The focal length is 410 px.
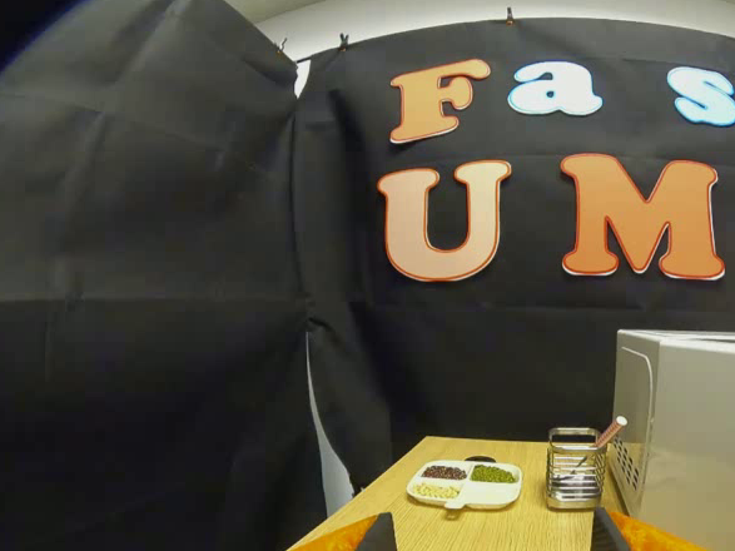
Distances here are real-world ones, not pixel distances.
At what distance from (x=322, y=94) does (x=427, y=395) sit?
3.419ft

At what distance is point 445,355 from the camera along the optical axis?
0.896m

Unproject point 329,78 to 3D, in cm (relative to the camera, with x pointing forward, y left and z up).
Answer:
(116.6, 17.1, 72.8)

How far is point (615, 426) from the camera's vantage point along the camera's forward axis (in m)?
0.367

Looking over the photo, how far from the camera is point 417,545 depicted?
34.5cm

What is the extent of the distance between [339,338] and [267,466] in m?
0.407

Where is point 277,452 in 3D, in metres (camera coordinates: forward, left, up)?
(0.845, 0.236, -0.449)

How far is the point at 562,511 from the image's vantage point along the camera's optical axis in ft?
1.285

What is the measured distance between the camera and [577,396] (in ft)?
2.413

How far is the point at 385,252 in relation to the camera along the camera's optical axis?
98.0cm

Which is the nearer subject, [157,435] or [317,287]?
[157,435]

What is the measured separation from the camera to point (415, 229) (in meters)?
0.941

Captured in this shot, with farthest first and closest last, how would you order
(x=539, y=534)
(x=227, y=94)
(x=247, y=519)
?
(x=227, y=94) > (x=247, y=519) > (x=539, y=534)

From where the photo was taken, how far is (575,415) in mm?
733

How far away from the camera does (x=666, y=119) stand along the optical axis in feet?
2.373

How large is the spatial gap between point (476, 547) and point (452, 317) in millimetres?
612

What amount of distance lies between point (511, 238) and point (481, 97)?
46.6cm

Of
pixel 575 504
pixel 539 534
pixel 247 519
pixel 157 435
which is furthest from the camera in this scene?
pixel 247 519

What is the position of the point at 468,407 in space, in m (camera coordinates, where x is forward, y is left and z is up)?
(0.861, -0.229, -0.348)

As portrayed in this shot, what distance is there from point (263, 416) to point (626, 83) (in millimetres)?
1287

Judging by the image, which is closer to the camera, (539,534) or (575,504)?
(539,534)

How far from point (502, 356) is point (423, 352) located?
0.191 meters
